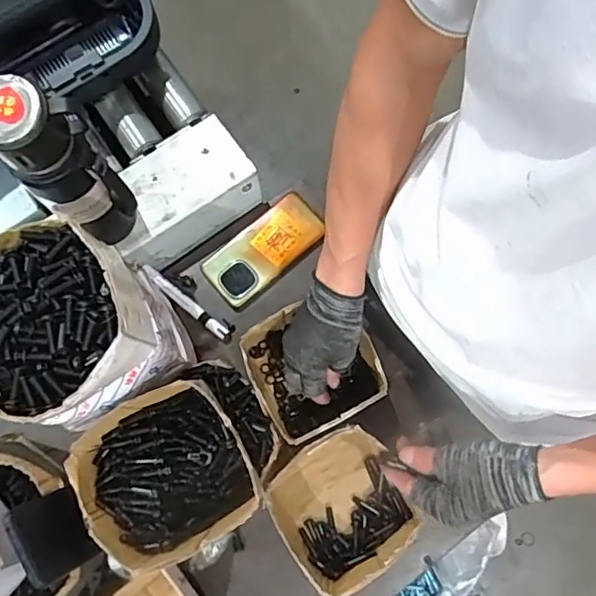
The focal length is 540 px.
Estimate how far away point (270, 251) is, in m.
0.714
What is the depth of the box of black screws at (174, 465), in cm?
54.4
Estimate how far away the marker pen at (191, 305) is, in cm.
70.8
